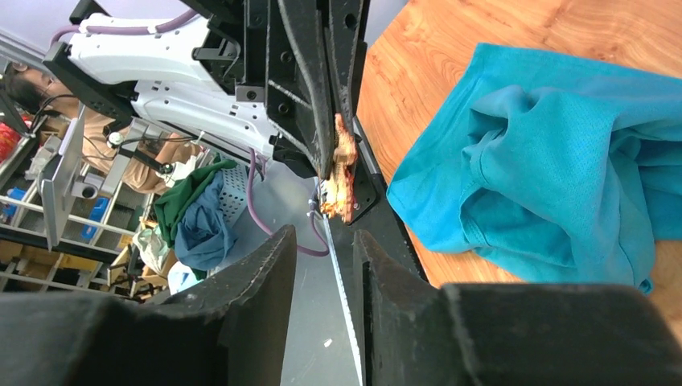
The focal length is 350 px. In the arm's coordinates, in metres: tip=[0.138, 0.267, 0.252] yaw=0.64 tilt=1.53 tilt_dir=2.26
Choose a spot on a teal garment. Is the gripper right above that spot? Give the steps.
Teal garment: pixel (536, 182)
Where the gripper would land: (548, 329)
Offset right in the picture ≈ 0.058 m (as if seen from straight overhead; perspective puts the point's pixel left of the landing spot)
Offset up in the picture ≈ 0.058 m
Picture right, in the arm's axes = (cos(yaw), sin(yaw)) = (cos(0.64), sin(0.64)) = (0.802, 0.597)
Picture up, in the arm's axes = (-sin(yaw), cos(yaw)) = (-0.597, 0.802)
Move = offset right × picture right + offset up × picture up = 0.058 × (0.802, 0.597) + 0.058 × (-0.597, 0.802) = (0.012, 0.081) m
Target = tip + move = (0.138, 0.267) + (0.012, 0.081) = (0.150, 0.348) m
Distance to move = √(0.012² + 0.081²) = 0.082 m
Lined up (within 0.02 m)? 0.082 ≥ 0.02, so no
